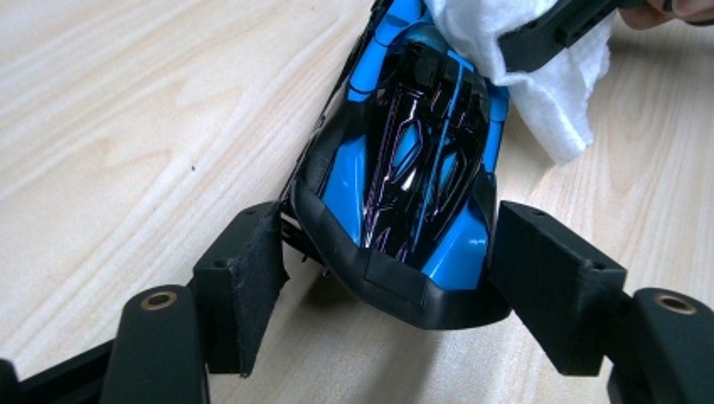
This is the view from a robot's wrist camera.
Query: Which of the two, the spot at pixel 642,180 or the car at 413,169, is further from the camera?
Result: the spot at pixel 642,180
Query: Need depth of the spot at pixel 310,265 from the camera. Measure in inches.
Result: approximately 5.0 inches
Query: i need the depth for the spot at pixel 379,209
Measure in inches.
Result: approximately 3.5 inches
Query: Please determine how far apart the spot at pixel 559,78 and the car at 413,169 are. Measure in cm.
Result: approximately 8.6 centimeters
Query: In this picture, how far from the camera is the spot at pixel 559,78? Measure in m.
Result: approximately 0.139 meters
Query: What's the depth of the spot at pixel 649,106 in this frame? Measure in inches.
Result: approximately 7.7 inches
